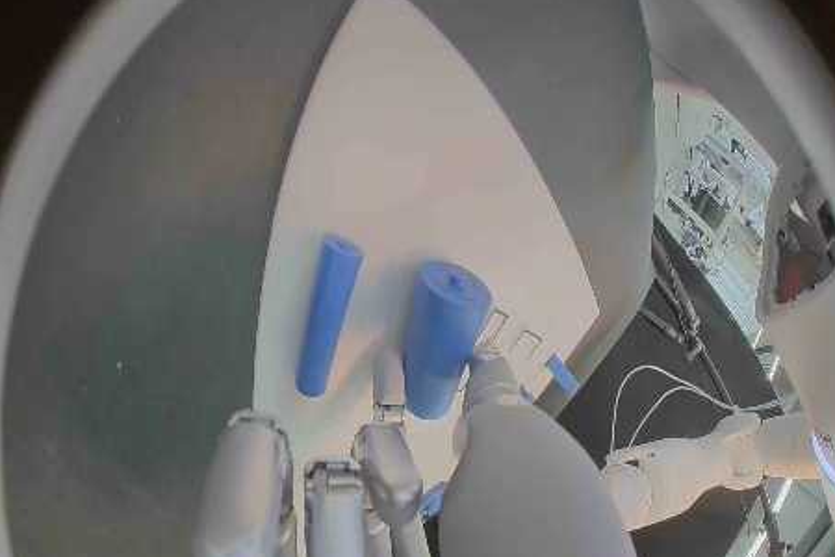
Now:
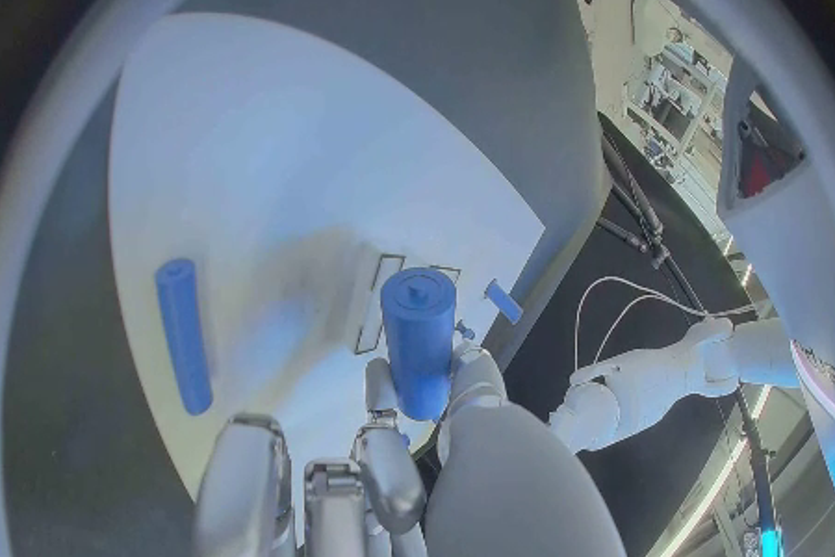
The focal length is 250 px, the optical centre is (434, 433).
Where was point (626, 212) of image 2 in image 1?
[666, 304]
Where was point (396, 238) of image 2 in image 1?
[502, 293]
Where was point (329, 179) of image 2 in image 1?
[474, 223]
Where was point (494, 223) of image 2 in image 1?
[568, 300]
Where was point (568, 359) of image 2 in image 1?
[605, 440]
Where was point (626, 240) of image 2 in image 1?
[664, 331]
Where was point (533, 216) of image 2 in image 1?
[595, 299]
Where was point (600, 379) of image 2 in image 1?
[634, 462]
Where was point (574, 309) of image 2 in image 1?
[613, 393]
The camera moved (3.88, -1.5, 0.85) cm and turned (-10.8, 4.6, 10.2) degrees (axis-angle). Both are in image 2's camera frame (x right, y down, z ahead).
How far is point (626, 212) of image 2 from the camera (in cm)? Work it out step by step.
Same point in image 1: (666, 304)
Lens distortion: too large to triangulate
Estimated depth ~ 47.3 cm
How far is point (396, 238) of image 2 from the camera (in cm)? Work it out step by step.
Same point in image 1: (502, 293)
Lens distortion: too large to triangulate
Estimated depth ~ 12.7 cm
